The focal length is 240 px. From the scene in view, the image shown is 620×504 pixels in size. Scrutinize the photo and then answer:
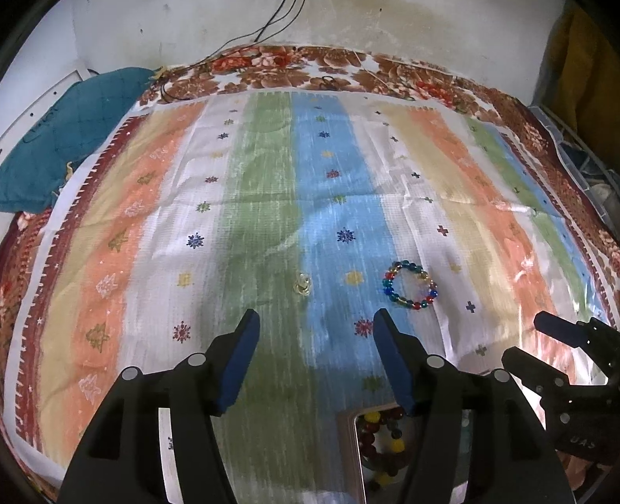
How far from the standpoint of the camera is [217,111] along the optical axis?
1.494ft

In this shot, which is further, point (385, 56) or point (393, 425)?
point (385, 56)

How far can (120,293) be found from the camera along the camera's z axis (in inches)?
8.89

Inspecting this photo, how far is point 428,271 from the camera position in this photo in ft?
0.890

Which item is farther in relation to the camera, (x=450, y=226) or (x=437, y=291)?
(x=450, y=226)

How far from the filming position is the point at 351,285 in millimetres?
260

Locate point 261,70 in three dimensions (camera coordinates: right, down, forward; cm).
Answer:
(-15.5, -56.6, 58.9)

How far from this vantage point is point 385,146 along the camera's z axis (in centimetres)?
40.7

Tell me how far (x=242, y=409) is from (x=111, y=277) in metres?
0.232

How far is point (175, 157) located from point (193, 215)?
166mm

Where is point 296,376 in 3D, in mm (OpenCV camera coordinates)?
(-13, 113, 200)

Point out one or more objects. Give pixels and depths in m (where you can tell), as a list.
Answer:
- teal cushion (64, 140)
- striped cloth (272, 199): 0.322 m
- small clear trinket (302, 286)

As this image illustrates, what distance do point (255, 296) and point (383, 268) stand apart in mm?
148

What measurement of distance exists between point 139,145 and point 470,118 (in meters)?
0.918

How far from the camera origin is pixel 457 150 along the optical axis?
454 mm

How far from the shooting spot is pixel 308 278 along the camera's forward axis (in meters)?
0.262

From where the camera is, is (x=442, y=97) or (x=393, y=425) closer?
(x=393, y=425)

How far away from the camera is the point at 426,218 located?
0.314 metres
